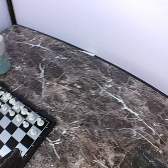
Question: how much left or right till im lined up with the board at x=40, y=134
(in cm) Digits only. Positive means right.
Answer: -9.8

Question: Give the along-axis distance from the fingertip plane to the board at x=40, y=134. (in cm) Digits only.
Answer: 18.3

